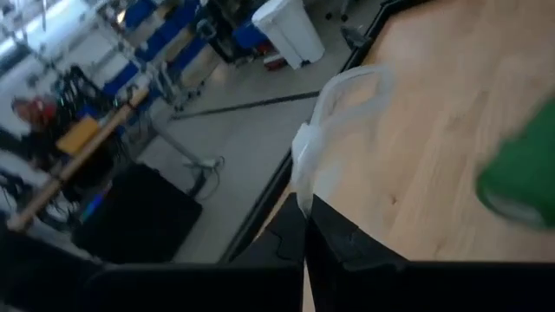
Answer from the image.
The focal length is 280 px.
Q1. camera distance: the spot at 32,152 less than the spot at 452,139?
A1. No.

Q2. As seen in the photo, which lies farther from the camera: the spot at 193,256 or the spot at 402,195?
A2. The spot at 193,256.

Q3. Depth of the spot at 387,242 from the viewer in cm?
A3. Approx. 26.8 centimetres.

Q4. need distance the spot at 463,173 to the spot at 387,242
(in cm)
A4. Approx. 9.7 centimetres.

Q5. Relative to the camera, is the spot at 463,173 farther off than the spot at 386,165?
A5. No.

